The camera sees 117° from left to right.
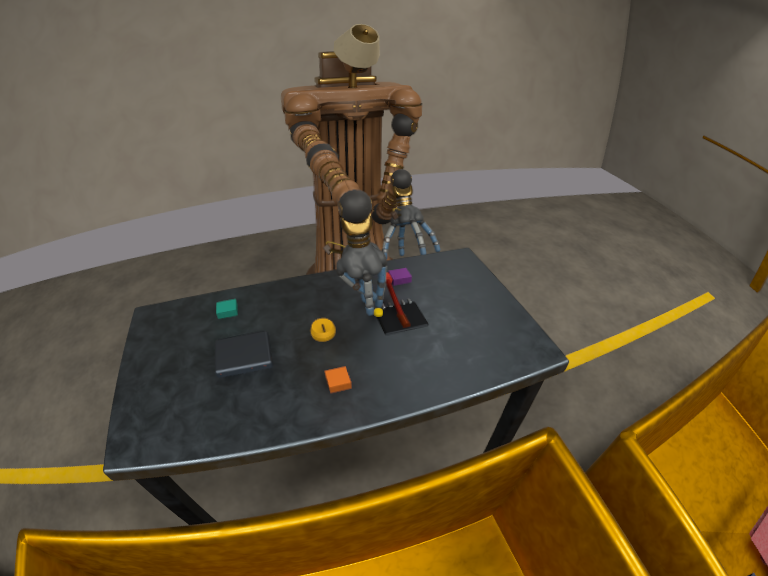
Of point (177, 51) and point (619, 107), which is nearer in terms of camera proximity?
point (177, 51)

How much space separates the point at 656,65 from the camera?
3586 mm

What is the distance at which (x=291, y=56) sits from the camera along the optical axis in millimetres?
3090

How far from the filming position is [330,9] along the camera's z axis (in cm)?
290.6

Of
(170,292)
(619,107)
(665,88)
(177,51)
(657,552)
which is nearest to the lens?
(657,552)

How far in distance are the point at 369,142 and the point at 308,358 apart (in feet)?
4.115

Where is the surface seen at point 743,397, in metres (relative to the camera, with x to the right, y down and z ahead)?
(2.240, 0.682, 1.500)

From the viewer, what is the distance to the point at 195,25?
2.577 meters

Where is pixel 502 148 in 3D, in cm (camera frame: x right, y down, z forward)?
(153.6, -180.8, 447.4)

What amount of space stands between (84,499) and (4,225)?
381.8 centimetres

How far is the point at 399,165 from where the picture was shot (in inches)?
67.02

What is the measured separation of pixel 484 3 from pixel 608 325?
3578 mm

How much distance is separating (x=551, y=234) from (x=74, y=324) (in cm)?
414.8

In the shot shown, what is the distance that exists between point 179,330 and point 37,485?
5.107ft

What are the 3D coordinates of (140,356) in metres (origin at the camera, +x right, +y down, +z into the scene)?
(-0.678, 0.191, 0.882)

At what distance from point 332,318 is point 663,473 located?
176.9cm

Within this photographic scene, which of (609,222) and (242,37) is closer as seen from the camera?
(242,37)

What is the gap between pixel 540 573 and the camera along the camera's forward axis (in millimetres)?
969

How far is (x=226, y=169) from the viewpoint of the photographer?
3.560 meters

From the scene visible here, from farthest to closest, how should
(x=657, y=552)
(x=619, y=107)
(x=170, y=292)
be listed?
(x=619, y=107) → (x=170, y=292) → (x=657, y=552)

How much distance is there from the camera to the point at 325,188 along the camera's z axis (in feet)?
6.111

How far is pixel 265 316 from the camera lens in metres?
1.034

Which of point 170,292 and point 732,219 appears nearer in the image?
point 170,292
